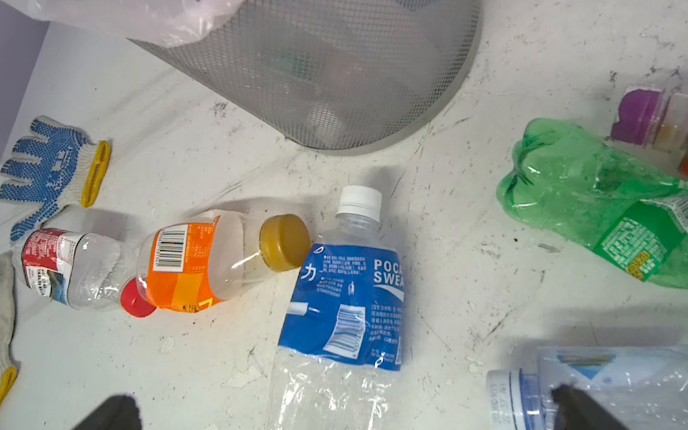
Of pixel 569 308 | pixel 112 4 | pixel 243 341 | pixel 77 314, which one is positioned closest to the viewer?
pixel 112 4

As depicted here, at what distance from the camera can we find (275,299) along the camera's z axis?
37.0cm

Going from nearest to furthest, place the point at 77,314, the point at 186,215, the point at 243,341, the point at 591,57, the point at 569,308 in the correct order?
1. the point at 569,308
2. the point at 591,57
3. the point at 243,341
4. the point at 186,215
5. the point at 77,314

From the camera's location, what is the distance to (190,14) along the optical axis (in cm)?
15.8

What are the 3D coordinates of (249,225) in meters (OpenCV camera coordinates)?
(-0.079, 0.006, 0.369)

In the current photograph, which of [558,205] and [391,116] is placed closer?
[558,205]

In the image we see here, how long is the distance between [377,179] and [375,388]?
0.471 ft

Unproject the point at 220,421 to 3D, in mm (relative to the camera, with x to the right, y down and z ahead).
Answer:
(-99, 152, 367)

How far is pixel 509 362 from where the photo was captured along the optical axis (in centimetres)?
28.5

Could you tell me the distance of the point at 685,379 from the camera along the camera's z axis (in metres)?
0.212

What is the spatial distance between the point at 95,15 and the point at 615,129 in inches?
10.71

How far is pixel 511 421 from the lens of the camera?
24.1 cm

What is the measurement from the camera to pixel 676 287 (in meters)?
0.242

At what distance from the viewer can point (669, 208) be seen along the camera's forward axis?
0.725 feet

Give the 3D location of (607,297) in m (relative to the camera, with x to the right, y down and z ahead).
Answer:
(0.157, 0.045, 0.269)

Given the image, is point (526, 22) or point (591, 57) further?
point (526, 22)

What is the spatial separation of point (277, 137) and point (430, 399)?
9.54 inches

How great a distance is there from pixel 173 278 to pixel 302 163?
14.0cm

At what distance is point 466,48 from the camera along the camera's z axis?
1.029ft

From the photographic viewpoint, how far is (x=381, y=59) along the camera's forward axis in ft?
0.825

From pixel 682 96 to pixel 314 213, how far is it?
10.32 inches

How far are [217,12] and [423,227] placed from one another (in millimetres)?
216
